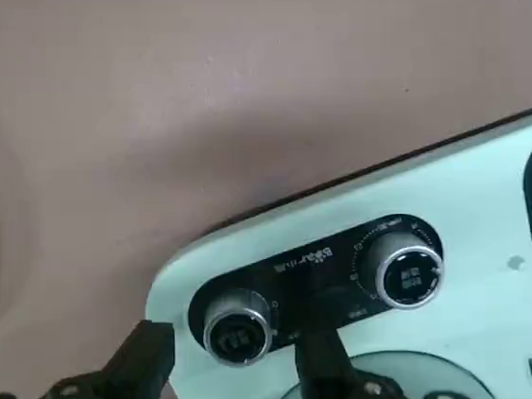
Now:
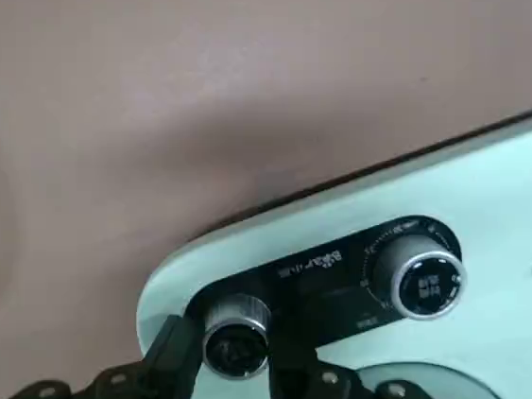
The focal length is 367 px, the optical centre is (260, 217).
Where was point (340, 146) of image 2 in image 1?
[332, 150]
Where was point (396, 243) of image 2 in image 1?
[382, 239]
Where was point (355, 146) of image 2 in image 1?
[346, 150]
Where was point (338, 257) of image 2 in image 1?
[329, 253]
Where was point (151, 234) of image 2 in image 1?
[157, 234]
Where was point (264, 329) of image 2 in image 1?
[262, 319]
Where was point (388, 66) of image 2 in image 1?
[376, 77]
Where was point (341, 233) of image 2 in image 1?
[332, 230]
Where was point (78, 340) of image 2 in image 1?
[90, 335]
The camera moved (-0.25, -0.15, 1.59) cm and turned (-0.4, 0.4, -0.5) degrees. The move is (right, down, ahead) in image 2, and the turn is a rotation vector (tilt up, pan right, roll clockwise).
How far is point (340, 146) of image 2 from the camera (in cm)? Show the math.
Match in image 1: (332, 150)
Lens distortion: small
Without the rotation = (332, 150) rotated by (0.4, -0.4, 0.5) degrees = (330, 148)
Disparity in x = 330 - 340 = -10 px
Pixels from centre = 330 - 260 = 70 px
Depth = (focal length · move right - pixels from centre · move ahead) / disparity = (367 · (-0.25) - 70 · 1.59) / (-10) = (-91.75 - 111.3) / (-10) = -203.05 / (-10) = 20.3 cm
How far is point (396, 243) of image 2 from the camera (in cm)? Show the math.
Match in image 1: (382, 239)
Lens distortion: small
Without the rotation = (382, 239) rotated by (0.4, -0.4, 0.5) degrees = (379, 237)
Disparity in x = 379 - 396 = -17 px
Pixels from centre = 379 - 260 = 119 px
Depth = (focal length · move right - pixels from centre · move ahead) / disparity = (367 · (-0.25) - 119 · 1.59) / (-17) = (-91.75 - 189.21) / (-17) = -280.96 / (-17) = 16.5 cm
